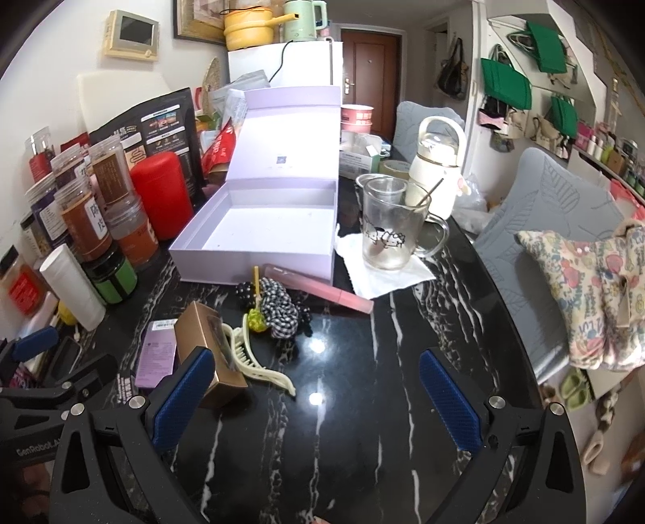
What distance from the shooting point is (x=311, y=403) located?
8.24 inches

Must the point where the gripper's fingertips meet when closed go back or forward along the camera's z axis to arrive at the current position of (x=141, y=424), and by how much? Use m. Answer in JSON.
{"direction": "back", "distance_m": 0.076}

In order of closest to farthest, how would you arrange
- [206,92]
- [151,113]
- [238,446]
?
[238,446] < [151,113] < [206,92]

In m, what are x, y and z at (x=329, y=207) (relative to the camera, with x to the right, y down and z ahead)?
(0.023, -0.128, 0.456)

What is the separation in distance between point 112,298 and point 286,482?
13.31 inches

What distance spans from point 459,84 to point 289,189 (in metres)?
2.05

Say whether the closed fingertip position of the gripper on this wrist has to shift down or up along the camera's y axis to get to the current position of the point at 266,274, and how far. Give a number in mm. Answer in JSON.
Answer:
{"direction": "up", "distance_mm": 37}

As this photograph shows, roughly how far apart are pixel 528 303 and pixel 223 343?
517 millimetres

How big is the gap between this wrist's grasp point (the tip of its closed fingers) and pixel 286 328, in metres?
0.10

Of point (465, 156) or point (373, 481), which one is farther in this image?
point (465, 156)

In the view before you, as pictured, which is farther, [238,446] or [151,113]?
[151,113]

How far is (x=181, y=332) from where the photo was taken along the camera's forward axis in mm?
220

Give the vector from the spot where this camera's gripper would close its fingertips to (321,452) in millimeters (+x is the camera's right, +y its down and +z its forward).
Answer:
(3, 116, 45)

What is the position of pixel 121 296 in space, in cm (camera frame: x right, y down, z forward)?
(-29.4, 3.1, 28.7)

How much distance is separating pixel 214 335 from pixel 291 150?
37.9cm

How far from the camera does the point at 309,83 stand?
0.84m

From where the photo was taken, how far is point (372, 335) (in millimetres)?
262

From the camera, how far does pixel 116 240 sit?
0.29 meters

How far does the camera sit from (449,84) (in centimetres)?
139.7

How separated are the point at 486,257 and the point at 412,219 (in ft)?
1.23

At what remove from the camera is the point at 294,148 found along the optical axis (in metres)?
0.44

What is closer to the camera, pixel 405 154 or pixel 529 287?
pixel 529 287

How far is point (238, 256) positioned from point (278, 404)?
0.565 feet

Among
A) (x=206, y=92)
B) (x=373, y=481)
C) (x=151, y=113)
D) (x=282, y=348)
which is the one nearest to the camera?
(x=373, y=481)

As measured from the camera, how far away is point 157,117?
34.7 centimetres

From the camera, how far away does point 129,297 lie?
30.3 cm

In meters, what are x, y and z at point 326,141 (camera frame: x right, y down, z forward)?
(0.019, -0.265, 0.443)
